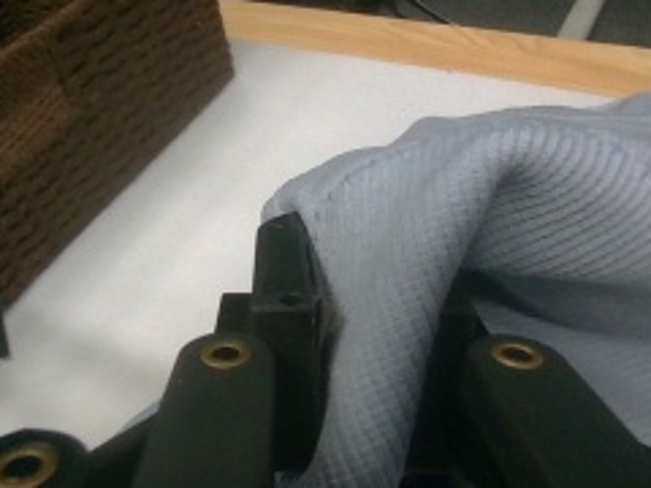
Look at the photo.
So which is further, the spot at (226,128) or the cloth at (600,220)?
The spot at (226,128).

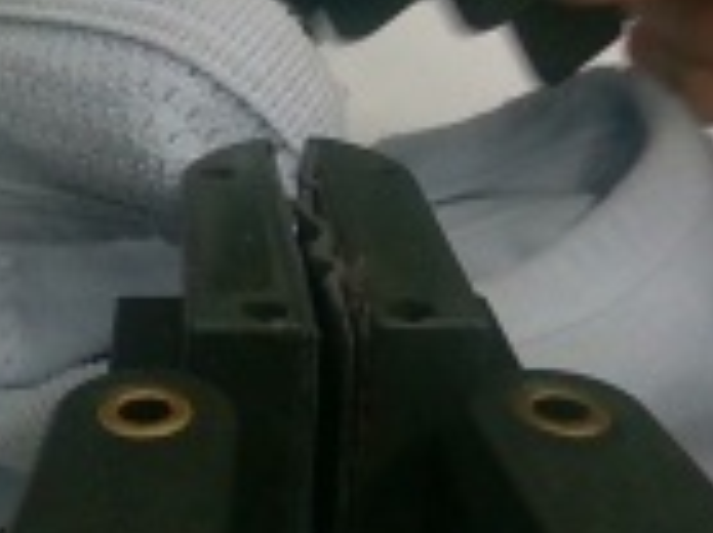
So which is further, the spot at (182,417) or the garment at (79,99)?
The garment at (79,99).

